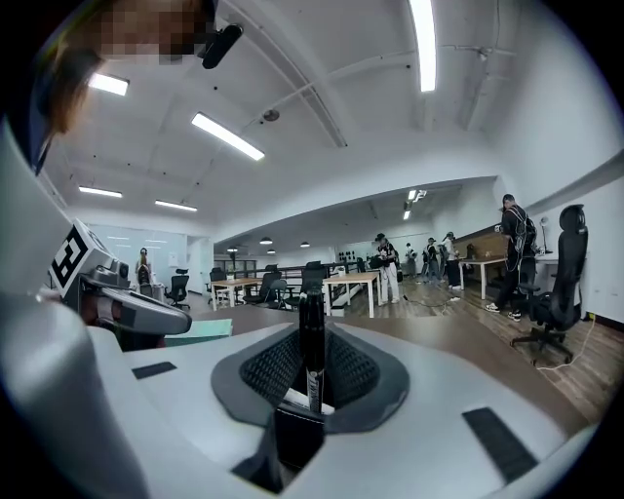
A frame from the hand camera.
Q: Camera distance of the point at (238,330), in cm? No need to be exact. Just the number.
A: 47
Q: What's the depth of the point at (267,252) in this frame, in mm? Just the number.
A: 5301
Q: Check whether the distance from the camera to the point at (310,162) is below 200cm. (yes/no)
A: no
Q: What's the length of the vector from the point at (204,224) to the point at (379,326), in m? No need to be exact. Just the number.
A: 6.49
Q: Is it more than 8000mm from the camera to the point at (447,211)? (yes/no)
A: no
